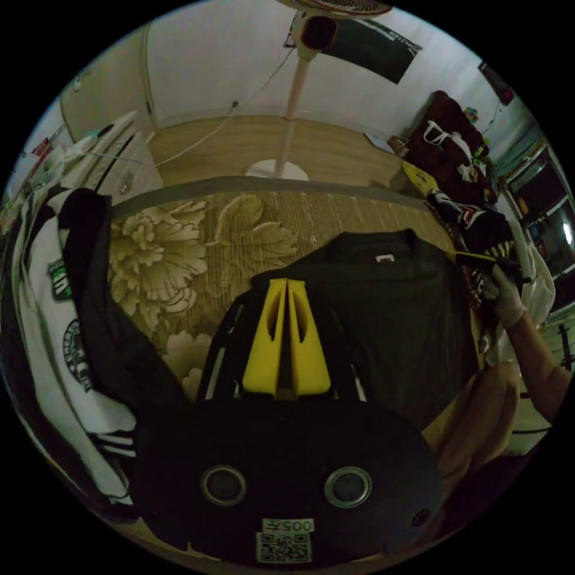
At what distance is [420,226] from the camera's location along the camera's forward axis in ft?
1.148

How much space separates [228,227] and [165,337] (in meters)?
0.191

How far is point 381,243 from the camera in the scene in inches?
11.52

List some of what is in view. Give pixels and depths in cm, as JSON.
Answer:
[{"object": "woven floral bed mat", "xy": [179, 257], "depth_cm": 22.2}, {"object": "dark brown t-shirt", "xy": [383, 305], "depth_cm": 26.2}]

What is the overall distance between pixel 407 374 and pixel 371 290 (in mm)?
173

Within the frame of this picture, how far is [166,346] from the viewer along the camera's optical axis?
0.633 ft

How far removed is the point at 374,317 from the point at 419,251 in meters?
0.208

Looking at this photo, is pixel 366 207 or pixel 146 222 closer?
pixel 146 222

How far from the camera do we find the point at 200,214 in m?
0.240

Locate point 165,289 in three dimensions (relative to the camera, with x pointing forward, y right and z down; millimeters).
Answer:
(209, -183, -5)

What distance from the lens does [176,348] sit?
0.197m

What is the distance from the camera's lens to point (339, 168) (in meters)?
1.062

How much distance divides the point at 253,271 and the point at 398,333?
0.267m

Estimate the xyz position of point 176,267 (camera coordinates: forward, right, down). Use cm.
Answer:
(21.9, -16.9, -3.9)

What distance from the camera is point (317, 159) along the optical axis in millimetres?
1037

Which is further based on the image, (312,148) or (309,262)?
(312,148)

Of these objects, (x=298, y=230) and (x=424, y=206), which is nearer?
(x=298, y=230)

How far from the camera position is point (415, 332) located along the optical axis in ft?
0.869
